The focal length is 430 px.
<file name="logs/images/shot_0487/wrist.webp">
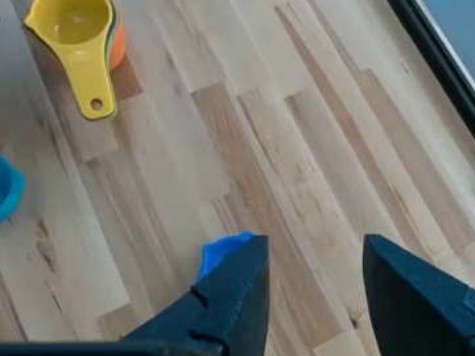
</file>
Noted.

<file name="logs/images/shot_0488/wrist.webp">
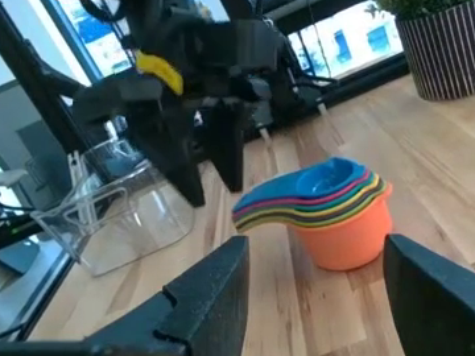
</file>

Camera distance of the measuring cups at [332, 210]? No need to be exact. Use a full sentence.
The camera's distance to the measuring cups at [332, 210] comes out to 33 cm.
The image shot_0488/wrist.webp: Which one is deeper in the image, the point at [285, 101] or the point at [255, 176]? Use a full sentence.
Looking at the point at [255, 176] and the point at [285, 101], the one further back is the point at [285, 101].
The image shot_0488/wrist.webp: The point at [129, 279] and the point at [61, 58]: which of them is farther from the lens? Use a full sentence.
Comparing the point at [61, 58] and the point at [129, 279], the more distant object is the point at [61, 58].
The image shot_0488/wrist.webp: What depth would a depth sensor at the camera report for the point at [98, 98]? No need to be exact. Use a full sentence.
In camera coordinates, the point at [98, 98] has a depth of 28 cm.
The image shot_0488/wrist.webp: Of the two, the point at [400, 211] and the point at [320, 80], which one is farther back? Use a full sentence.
Of the point at [400, 211] and the point at [320, 80], the one with the larger depth is the point at [320, 80].
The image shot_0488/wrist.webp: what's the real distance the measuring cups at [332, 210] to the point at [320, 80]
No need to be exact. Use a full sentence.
The Euclidean distance from the measuring cups at [332, 210] to the point at [320, 80] measures 51 cm.
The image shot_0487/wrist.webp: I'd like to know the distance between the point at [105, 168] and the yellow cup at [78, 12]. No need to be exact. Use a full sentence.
The straight-line distance between the point at [105, 168] and the yellow cup at [78, 12] is 16 cm.
